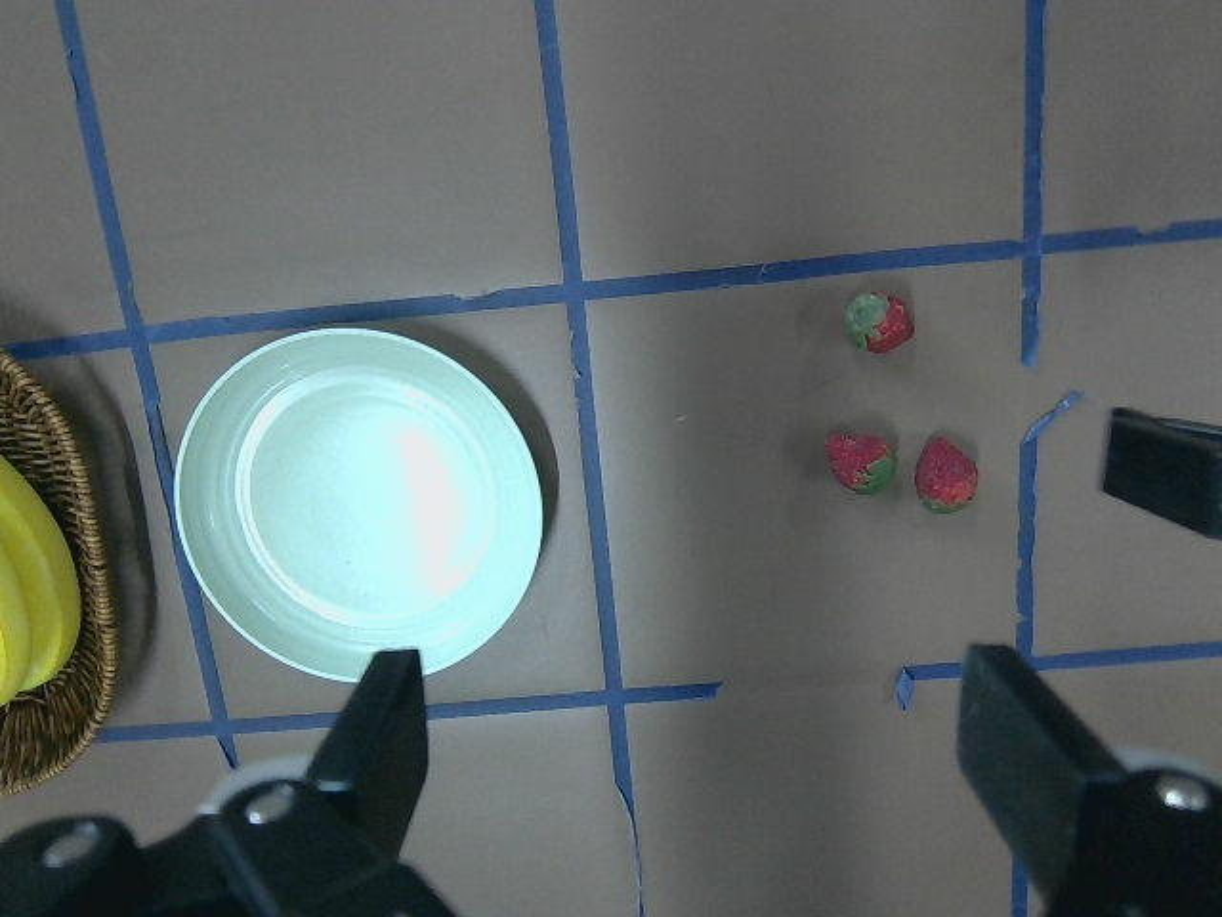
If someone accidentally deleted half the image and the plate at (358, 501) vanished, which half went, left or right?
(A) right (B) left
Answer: (B) left
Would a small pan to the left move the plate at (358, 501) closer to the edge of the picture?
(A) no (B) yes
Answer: (A) no
